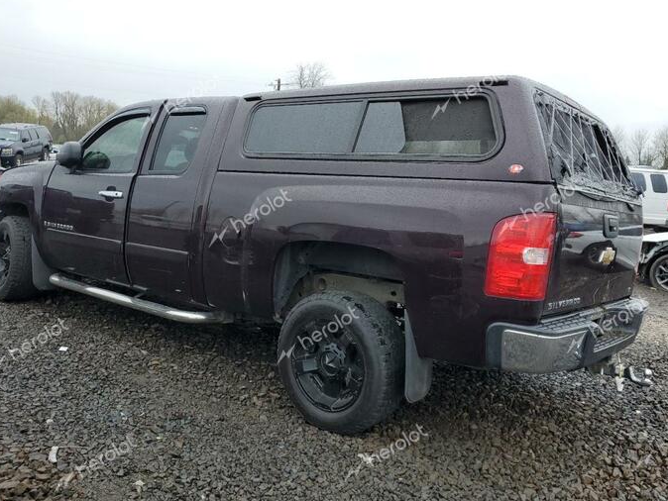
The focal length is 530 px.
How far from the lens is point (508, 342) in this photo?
2.48 m

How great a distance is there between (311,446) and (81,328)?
8.45 feet

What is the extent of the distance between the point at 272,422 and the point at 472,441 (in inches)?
45.2

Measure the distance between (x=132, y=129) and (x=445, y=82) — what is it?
2666 mm

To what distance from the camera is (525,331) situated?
2450 mm

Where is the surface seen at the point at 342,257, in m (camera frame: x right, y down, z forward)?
(0.05, 0.04, 3.07)

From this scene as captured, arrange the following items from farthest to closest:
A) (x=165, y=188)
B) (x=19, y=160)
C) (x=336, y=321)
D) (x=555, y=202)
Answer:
(x=19, y=160), (x=165, y=188), (x=336, y=321), (x=555, y=202)

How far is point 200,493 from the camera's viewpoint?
2391mm

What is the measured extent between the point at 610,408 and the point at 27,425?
3587 mm

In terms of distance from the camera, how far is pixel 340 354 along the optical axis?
2.97 meters

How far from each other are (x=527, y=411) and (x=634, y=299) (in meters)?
1.00

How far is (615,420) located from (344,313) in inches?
77.4

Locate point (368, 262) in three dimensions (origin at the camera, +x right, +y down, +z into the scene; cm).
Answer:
(19, 7, 297)

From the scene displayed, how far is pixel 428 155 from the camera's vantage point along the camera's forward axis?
275cm

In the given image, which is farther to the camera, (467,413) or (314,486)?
(467,413)

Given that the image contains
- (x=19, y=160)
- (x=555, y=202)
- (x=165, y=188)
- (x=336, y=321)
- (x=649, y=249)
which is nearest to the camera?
(x=555, y=202)

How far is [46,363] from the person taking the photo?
3652mm

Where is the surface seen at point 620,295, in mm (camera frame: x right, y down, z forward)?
(1767, 278, 3316)

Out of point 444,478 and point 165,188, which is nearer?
point 444,478

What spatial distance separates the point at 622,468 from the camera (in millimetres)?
2852

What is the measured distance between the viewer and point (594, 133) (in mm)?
3589

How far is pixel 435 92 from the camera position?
2816 mm

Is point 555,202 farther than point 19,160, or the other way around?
point 19,160
